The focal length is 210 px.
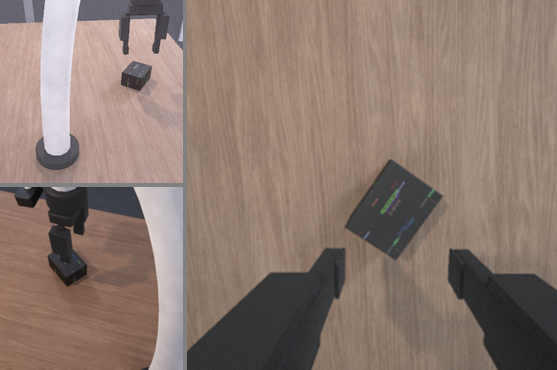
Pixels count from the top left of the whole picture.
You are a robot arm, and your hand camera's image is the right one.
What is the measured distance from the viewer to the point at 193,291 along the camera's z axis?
257 mm

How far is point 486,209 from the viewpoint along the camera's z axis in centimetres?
23.2

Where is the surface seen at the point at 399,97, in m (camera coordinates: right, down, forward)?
(0.031, -0.096, 0.221)

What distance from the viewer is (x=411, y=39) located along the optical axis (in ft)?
0.700

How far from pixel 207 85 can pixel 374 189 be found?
0.673ft

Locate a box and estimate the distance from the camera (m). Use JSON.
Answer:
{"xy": [393, 209], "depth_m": 0.192}

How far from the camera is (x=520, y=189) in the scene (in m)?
0.228

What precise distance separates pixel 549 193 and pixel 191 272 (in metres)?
0.427

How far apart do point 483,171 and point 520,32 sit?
0.501 feet

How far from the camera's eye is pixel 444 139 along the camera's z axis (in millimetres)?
224

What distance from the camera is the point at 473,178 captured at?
0.229 m

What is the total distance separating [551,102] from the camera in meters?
0.215

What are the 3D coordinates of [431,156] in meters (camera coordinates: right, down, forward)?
(0.068, -0.032, 0.227)

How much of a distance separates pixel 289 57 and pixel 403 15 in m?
0.125

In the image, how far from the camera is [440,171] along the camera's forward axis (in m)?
0.229
